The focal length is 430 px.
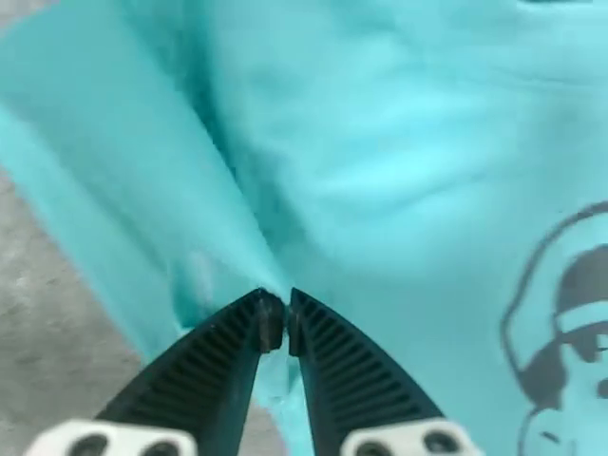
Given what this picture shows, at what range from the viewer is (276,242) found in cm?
15.4

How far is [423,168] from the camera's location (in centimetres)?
14.9

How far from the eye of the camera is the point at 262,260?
0.495 ft

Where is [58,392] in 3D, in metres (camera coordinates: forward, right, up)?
(0.175, -0.098, -0.068)

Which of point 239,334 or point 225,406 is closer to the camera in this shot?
point 225,406

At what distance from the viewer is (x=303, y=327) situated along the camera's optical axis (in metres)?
0.115

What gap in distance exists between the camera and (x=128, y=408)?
80mm

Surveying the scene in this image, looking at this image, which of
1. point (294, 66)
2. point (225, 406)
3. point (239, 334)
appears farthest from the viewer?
point (294, 66)

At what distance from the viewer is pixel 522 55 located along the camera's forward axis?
14.3cm

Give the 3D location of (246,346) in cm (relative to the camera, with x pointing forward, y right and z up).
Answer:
(10.7, -1.3, -3.0)

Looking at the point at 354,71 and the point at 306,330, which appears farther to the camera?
the point at 354,71

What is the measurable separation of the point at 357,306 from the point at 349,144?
59mm

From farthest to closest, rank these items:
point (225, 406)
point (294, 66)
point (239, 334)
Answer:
point (294, 66) → point (239, 334) → point (225, 406)

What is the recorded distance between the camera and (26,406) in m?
0.176

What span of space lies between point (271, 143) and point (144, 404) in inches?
3.47

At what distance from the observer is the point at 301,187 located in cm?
14.7

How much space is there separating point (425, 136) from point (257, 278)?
7.6 centimetres

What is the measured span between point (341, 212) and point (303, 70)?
4.9 centimetres

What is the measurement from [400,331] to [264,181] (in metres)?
0.076

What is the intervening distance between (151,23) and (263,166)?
5.5 cm

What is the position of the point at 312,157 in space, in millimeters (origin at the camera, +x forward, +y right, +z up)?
(145, 4, 23)

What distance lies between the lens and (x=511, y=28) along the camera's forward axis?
14.0cm

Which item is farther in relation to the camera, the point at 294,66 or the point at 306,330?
the point at 294,66
